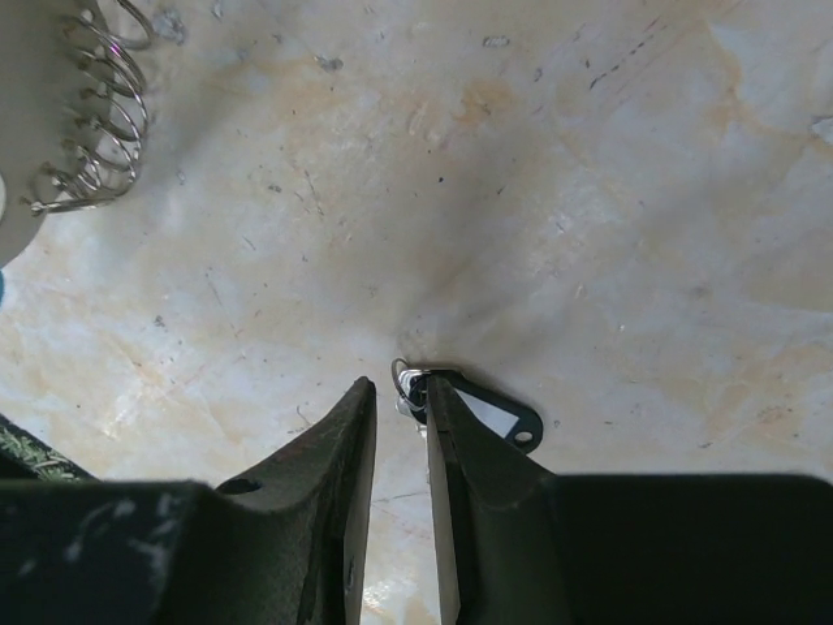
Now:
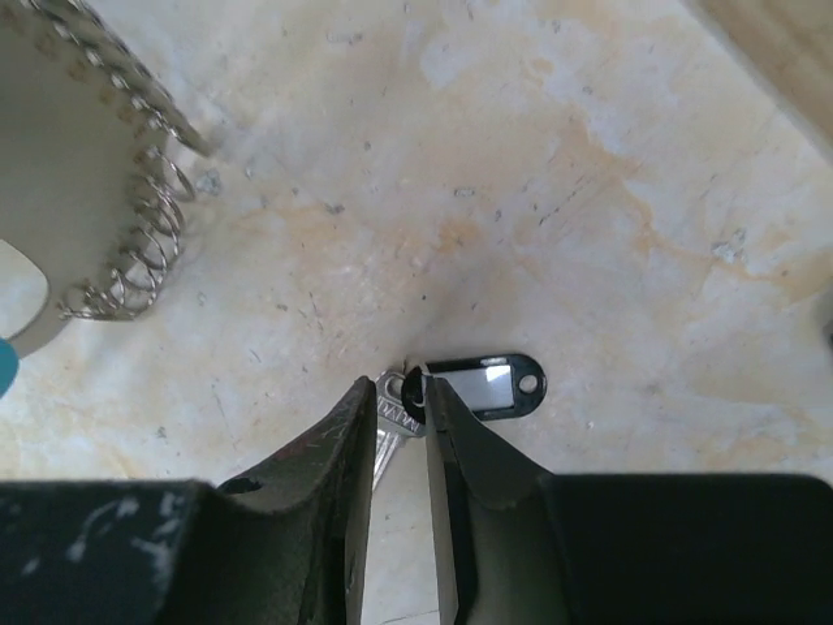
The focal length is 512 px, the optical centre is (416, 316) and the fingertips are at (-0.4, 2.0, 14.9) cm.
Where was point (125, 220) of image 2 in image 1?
[70, 82]
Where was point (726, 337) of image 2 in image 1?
[801, 236]
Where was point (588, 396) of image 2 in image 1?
[625, 297]
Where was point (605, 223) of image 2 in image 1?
[677, 87]
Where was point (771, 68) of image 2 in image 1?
out of view
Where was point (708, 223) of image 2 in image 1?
[815, 88]
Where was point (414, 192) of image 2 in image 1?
[431, 40]
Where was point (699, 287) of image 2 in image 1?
[782, 173]
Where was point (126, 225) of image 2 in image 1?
[74, 89]
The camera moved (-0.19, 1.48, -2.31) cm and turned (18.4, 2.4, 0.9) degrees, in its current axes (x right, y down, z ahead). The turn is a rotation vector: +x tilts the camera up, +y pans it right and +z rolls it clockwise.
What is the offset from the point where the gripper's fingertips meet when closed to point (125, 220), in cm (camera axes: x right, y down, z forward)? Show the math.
Same point in image 1: (70, 82)
Lens distortion: small
Corrected for the turn = (70, 82) rotated by (-18.4, -2.4, -0.9) degrees = (67, 262)
Parallax in x = 67 - 125 = -58 px
Pixels from centre = 67 - 416 = -349 px
Depth = (focal length * move right - pixels from centre * move ahead) / parallax = (512 * (-0.19) - (-349) * (-2.31)) / (-58) = (-97.28 - 806.19) / (-58) = -903.47 / (-58) = 15.6 cm
Right of the camera: about -9.0 cm
Down from the camera: about -3.0 cm
From the fingertips = (right, down, depth) - fingertips = (-9.0, -3.0, 15.6) - (-0.4, 2.0, 14.9) = (-8.6, -5.0, 0.7) cm
Between the fingers? no
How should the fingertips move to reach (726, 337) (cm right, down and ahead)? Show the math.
Same point in image 1: (801, 236)
Lens distortion: small
Corrected for the turn = (801, 236) rotated by (-18.4, -2.4, -0.9) degrees = (768, 396)
Parallax in y = 396 - 337 = 59 px
Pixels from centre = 396 - 316 = 80 px
Depth = (focal length * move down - pixels from centre * move ahead) / parallax = (512 * 1.48 - 80 * (-2.31)) / 59 = (757.76 - (-184.8)) / 59 = 942.56 / 59 = 16.0 cm
Right of the camera = (x - centre x) * depth / focal length = (726 - 416) * 16.0 / 512 = 9.7 cm
Down from the camera = (y - centre y) * depth / focal length = (337 - 316) * 16.0 / 512 = 0.7 cm
From the fingertips = (right, down, depth) - fingertips = (9.7, 0.7, 16.0) - (-0.4, 2.0, 14.9) = (10.1, -1.3, 1.1) cm
Between the fingers? no
